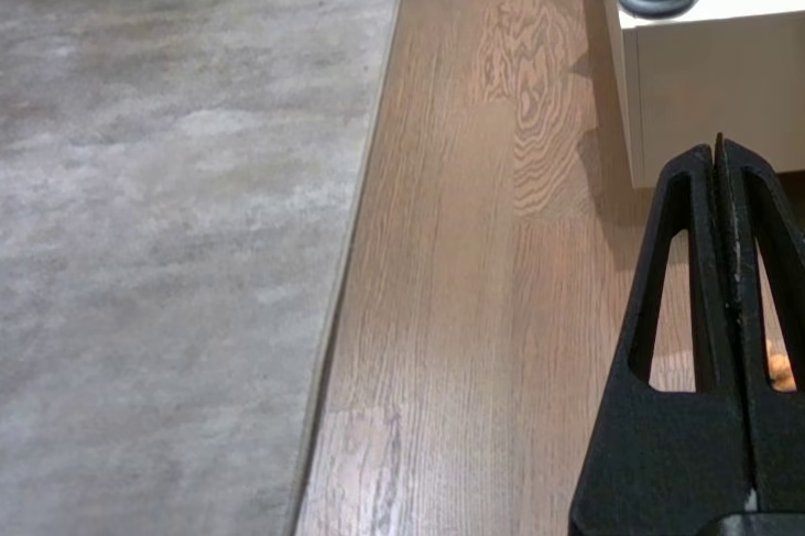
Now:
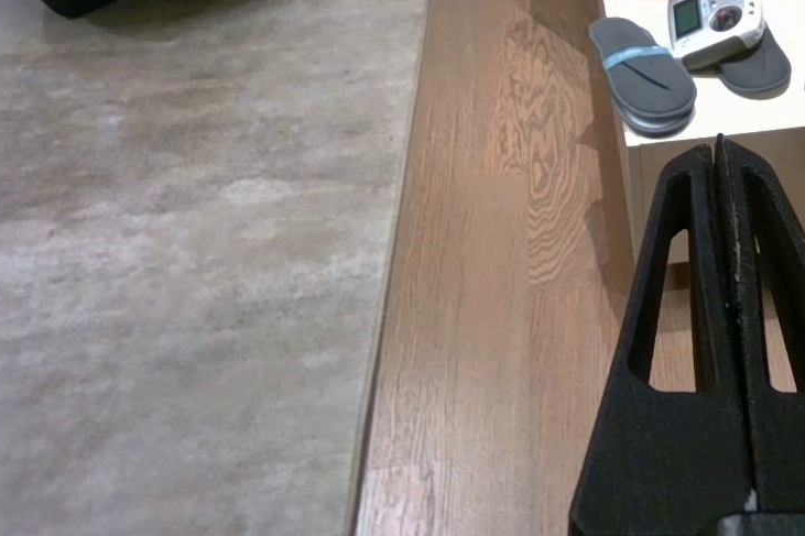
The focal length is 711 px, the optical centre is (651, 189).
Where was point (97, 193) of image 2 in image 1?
[39, 124]
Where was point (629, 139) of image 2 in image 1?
[624, 23]
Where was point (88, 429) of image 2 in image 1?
[8, 370]
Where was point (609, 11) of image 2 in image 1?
out of view
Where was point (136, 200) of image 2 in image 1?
[81, 131]
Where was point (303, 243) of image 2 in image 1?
[264, 174]
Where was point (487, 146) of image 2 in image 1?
[471, 76]
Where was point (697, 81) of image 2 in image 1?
out of view
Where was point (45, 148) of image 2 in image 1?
out of view
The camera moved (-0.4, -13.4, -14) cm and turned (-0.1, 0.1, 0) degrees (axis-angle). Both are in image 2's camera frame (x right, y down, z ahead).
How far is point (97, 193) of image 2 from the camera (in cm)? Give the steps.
Same point in image 1: (39, 124)
Lens distortion: small
With the camera's turn undone = (39, 124) rotated by (0.1, -0.1, 0) degrees = (37, 123)
Shift in y = 123 − 193 = -70 px
Pixels from centre = 123 − 189 = -66 px
Depth = (focal length × move down − pixels from centre × move ahead) / shift = (711 × (-13.4) − (-66) × (-14)) / (-70) = (-9527.4 − 924) / (-70) = -10451.4 / (-70) = 149.3 cm
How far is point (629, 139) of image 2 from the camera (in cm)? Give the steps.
Same point in image 1: (624, 23)
Lens distortion: small
With the camera's turn undone = (624, 23) rotated by (0.1, -0.1, 0) degrees = (623, 22)
Shift in y = 22 − 139 = -117 px
Pixels from centre = 22 − 189 = -167 px
Depth = (focal length × move down − pixels from centre × move ahead) / shift = (711 × (-13.4) − (-167) × (-14)) / (-117) = (-9527.4 − 2338) / (-117) = -11865.4 / (-117) = 101.4 cm
